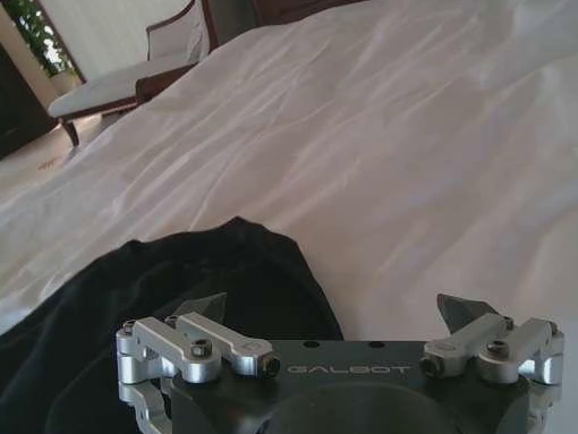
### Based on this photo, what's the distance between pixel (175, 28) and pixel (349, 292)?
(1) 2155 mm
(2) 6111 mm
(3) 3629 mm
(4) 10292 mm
(3)

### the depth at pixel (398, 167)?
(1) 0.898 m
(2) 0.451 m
(2)

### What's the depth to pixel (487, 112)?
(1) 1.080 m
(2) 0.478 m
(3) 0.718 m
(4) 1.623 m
(2)

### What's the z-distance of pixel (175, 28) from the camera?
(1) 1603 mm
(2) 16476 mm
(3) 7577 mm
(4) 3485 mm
(4)

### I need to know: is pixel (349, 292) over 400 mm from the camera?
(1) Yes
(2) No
(2)

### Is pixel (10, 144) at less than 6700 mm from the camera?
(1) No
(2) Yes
(2)

